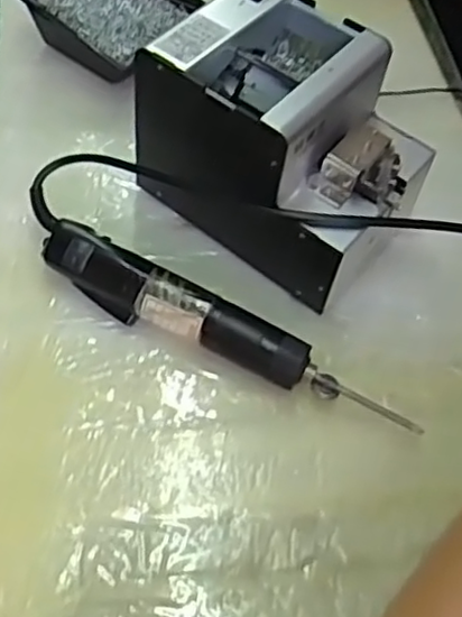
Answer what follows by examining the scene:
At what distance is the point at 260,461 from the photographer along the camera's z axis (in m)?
0.481

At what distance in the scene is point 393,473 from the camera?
483 mm

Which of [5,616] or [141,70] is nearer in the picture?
[5,616]

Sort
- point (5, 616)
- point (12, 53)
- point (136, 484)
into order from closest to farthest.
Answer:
point (5, 616) < point (136, 484) < point (12, 53)

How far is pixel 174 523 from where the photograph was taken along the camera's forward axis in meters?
0.457

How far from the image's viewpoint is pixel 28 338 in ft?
1.679

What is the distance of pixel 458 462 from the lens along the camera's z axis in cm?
48.8

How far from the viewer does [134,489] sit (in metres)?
0.465

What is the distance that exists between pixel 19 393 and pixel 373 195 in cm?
26.9

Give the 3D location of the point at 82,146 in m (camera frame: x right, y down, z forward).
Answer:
(-0.124, -0.135, 0.609)

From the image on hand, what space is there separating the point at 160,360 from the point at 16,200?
0.180 metres

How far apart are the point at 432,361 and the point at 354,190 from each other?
0.435 ft

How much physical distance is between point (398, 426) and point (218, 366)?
0.123 m

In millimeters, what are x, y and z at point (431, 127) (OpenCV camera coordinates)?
(176, -159, 648)

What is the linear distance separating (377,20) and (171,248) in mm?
342

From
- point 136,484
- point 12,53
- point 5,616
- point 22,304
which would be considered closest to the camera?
point 5,616

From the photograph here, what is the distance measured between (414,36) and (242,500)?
47.9cm

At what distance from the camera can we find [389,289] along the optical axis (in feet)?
1.822

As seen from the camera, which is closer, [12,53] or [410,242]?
[410,242]

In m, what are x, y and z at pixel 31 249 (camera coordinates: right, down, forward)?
(-0.149, -0.044, 0.551)

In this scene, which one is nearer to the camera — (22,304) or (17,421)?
(17,421)

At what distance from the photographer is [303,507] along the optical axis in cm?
46.9

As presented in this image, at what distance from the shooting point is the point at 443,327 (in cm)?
54.5
